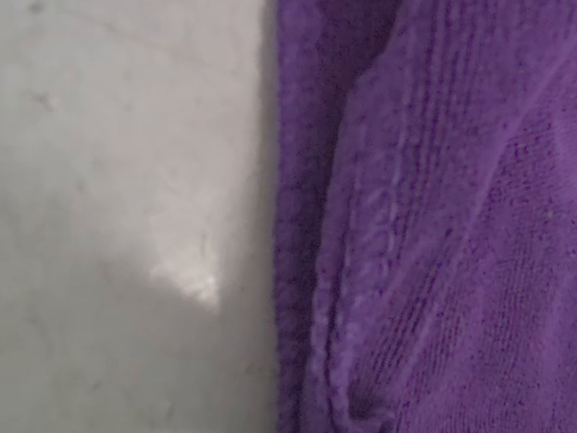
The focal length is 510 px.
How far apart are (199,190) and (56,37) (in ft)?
0.076

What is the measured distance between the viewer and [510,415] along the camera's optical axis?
0.422 ft

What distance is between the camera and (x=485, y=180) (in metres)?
0.083

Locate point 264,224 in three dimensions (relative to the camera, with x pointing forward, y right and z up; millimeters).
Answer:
(77, -3, -1)

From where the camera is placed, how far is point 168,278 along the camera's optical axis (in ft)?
0.230

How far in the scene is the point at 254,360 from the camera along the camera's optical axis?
8.6 centimetres

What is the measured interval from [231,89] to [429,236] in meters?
0.040

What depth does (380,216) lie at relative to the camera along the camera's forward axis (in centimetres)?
7.5

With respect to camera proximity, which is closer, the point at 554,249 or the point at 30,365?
the point at 30,365

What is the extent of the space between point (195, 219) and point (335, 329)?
0.028 metres

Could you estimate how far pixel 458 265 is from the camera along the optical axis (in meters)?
0.095

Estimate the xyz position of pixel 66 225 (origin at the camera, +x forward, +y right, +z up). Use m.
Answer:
(0.060, -0.023, -0.001)

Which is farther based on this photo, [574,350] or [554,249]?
[574,350]

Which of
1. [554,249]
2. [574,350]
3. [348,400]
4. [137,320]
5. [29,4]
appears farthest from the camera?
[574,350]

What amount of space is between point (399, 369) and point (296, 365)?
2.2 centimetres

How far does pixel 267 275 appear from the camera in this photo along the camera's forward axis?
0.266 feet

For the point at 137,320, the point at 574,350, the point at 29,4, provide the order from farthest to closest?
the point at 574,350, the point at 137,320, the point at 29,4

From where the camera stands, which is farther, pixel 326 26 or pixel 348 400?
pixel 348 400

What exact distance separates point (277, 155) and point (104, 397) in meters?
0.037

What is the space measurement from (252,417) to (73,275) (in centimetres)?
4.2

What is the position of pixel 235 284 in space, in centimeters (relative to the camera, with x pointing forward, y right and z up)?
(7.8, -0.7, -0.9)

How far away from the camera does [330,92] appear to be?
0.231ft

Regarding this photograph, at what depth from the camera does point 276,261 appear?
0.256 ft
